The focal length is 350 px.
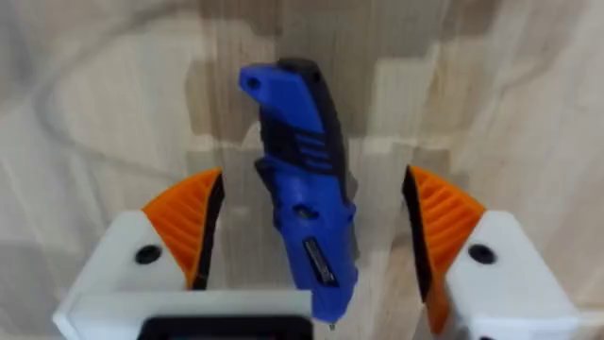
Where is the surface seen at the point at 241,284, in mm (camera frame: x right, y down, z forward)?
(-57, 105, 303)

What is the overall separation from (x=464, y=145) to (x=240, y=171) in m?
0.158

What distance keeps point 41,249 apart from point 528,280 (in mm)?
334

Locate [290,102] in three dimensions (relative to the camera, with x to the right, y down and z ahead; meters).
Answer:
(-0.009, -0.033, 0.184)

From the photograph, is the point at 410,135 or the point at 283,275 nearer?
the point at 410,135

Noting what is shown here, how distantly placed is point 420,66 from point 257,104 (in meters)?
0.104

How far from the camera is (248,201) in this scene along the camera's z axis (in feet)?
0.852

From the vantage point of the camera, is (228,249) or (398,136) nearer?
(398,136)

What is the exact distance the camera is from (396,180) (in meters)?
0.253

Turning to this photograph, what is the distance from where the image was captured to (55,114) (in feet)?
0.732

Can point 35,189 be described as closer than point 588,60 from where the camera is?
No

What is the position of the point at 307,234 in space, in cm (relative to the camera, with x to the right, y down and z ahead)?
(0.1, 4.5, 22.4)

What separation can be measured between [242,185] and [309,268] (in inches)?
3.00

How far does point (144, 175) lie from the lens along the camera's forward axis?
0.810 ft

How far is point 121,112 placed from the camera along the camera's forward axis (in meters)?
0.223

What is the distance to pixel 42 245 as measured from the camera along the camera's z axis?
0.277 metres

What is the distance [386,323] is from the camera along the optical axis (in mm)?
333

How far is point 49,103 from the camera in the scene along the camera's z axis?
0.719ft

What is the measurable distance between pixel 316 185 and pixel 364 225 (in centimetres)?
8.4

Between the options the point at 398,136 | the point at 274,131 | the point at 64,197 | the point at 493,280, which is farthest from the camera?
the point at 64,197

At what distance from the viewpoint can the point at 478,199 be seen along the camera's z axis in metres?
0.263

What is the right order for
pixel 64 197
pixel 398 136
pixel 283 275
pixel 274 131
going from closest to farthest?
pixel 274 131 < pixel 398 136 < pixel 64 197 < pixel 283 275

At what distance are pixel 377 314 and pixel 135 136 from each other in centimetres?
25.9
